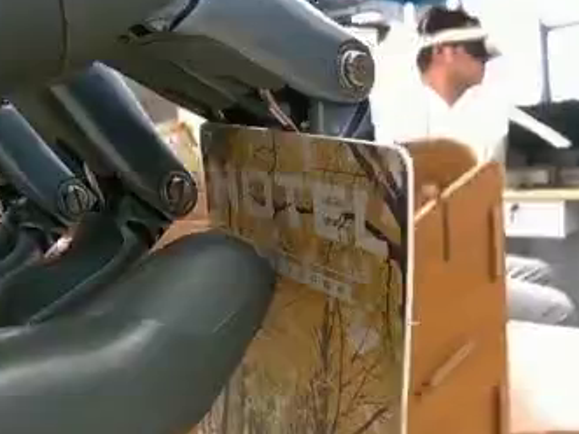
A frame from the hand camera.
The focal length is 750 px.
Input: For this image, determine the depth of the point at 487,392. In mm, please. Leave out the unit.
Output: 260
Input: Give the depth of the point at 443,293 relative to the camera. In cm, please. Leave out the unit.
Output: 24.1
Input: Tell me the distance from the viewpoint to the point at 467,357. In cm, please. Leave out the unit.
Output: 25.2
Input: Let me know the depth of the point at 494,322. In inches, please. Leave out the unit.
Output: 10.2
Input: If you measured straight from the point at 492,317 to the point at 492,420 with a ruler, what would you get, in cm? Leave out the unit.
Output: 3.8
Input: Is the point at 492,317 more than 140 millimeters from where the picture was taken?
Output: yes
